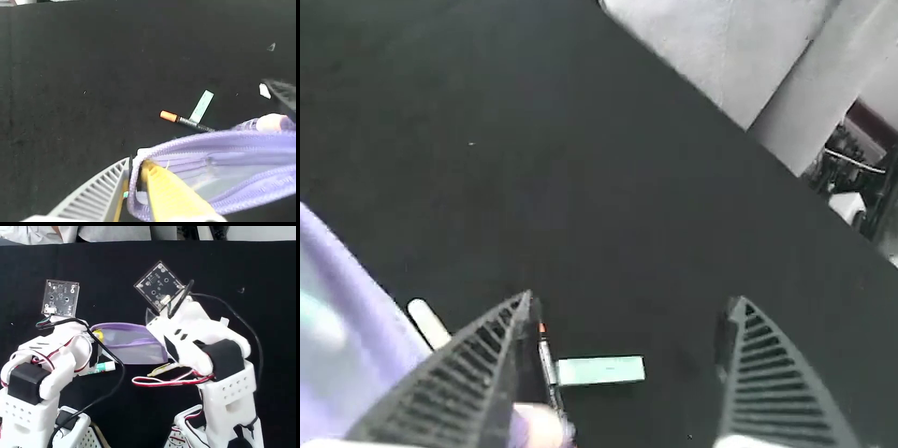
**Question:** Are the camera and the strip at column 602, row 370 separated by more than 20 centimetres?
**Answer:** Yes

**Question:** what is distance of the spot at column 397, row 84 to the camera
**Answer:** 36.7 centimetres

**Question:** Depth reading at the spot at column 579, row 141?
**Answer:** 40.2 centimetres

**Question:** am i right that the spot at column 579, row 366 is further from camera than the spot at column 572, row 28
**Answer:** No

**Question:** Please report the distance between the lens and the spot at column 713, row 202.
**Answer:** 42.4 centimetres

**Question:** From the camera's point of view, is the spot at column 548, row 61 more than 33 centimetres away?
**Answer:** Yes

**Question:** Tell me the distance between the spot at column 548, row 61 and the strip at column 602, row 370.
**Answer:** 26.3 centimetres

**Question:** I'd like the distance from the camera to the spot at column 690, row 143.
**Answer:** 44.0 centimetres

